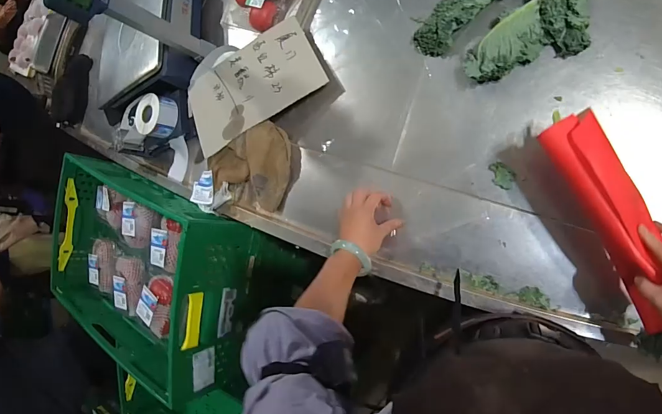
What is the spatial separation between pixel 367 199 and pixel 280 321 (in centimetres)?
26.8

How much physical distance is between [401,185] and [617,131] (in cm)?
39.1

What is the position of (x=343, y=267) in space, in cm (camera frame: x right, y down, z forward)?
(1.7, 8.6, 54.1)

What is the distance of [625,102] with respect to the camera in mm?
488

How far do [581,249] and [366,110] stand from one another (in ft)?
1.59

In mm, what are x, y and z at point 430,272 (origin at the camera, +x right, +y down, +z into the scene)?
(164, 112, 625)

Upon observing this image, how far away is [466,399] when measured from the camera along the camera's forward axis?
0.815 feet

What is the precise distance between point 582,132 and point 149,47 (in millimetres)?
836

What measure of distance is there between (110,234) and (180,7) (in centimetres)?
59.1

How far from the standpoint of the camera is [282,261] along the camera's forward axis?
926mm

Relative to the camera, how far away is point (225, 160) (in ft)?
2.38

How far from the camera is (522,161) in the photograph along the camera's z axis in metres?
0.57

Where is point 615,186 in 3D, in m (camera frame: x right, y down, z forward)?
(0.343, -0.022, 0.372)

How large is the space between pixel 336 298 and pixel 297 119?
0.37 meters

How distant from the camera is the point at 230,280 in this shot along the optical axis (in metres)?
0.77

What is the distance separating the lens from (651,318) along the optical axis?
1.175 feet

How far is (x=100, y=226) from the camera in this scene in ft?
3.17

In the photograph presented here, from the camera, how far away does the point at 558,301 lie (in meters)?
0.53
